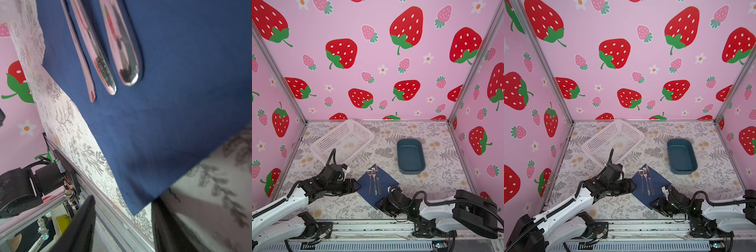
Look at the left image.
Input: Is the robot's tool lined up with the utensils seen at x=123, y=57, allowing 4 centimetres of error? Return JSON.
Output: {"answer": false}
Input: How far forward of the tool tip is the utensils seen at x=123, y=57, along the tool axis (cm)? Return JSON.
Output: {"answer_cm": 1.5}
